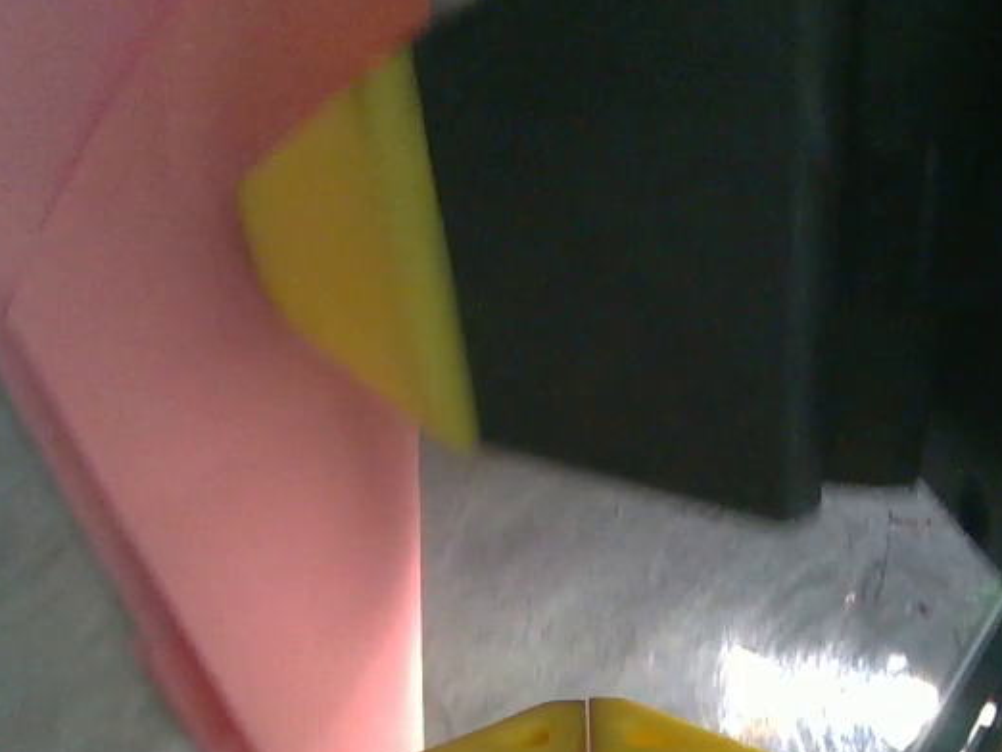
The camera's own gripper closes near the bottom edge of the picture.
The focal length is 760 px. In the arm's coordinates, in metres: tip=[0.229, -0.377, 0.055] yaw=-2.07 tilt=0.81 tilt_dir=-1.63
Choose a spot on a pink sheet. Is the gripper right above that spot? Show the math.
Pink sheet: pixel (238, 480)
Where the gripper would land: (415, 650)
Offset right in the picture: about -0.026 m
Offset up in the picture: about 0.031 m
Picture right, in the arm's axes = (cos(yaw), sin(yaw)) = (cos(-2.07), sin(-2.07)) = (-0.479, -0.878)
Picture up, in the arm's axes = (-sin(yaw), cos(yaw)) = (0.878, -0.479)
Move = offset right * picture right + offset up * picture up = -0.026 * (-0.479, -0.878) + 0.031 * (0.878, -0.479) = (0.040, 0.008) m
Goal = tip + move = (0.229, -0.377) + (0.040, 0.008) = (0.269, -0.369) m
Distance to move = sqrt(0.040^2 + 0.008^2) = 0.041 m
Lined up (within 0.02 m)? 0.041 >= 0.02, so no
